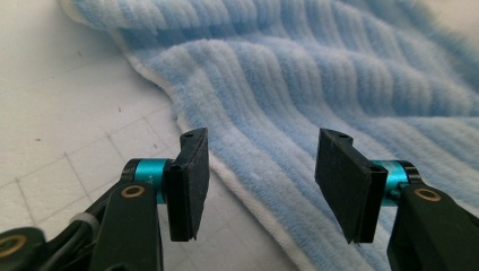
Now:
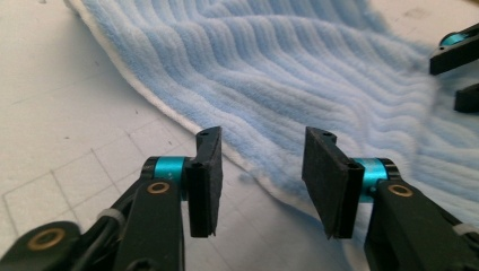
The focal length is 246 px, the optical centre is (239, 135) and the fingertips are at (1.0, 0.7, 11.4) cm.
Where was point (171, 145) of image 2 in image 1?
[156, 148]
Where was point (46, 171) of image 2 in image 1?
[11, 179]
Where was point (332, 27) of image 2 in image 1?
[353, 10]
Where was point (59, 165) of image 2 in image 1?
[26, 172]
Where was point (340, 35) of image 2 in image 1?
[360, 18]
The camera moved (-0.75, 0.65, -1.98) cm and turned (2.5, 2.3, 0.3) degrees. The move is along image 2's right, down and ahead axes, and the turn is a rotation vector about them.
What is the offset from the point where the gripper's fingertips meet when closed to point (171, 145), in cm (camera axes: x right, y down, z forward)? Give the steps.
Match in image 1: (156, 148)
Lens distortion: small
Corrected for the turn = (156, 148) rotated by (-2.5, -2.3, -0.3) degrees = (145, 160)
Shift in x = 145 - 171 = -26 px
Pixels from centre = 145 - 239 = -94 px
Depth = (focal length * move right - pixels from centre * move ahead) / shift = (246 * (-0.75) - (-94) * (-1.98)) / (-26) = (-184.5 - 186.12) / (-26) = -370.62 / (-26) = 14.3 cm
Right of the camera = (x - centre x) * depth / focal length = (171 - 239) * 14.3 / 246 = -4.0 cm
Down from the camera = (y - centre y) * depth / focal length = (145 - 135) * 14.3 / 246 = 0.6 cm
From the fingertips = (right, down, depth) - fingertips = (-4.0, 0.6, 14.3) - (1.0, 0.7, 11.4) = (-5.0, -0.1, 2.9) cm
Would closing now pinch that exact spot? no
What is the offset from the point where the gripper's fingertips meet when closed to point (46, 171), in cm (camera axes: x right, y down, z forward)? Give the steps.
Match in image 1: (11, 179)
Lens distortion: small
Corrected for the turn = (11, 179) rotated by (-2.5, -2.3, -0.3) degrees = (-10, 193)
Shift in x = -10 - 46 = -56 px
Pixels from centre = -10 - 239 = -249 px
Depth = (focal length * move right - pixels from centre * move ahead) / shift = (246 * (-0.75) - (-249) * (-1.98)) / (-56) = (-184.5 - 493.02) / (-56) = -677.52 / (-56) = 12.1 cm
Right of the camera = (x - centre x) * depth / focal length = (46 - 239) * 12.1 / 246 = -9.5 cm
Down from the camera = (y - centre y) * depth / focal length = (171 - 135) * 12.1 / 246 = 1.8 cm
From the fingertips = (right, down, depth) - fingertips = (-9.5, 1.8, 12.1) - (1.0, 0.7, 11.4) = (-10.5, 1.1, 0.7) cm
Would closing now pinch that exact spot? no
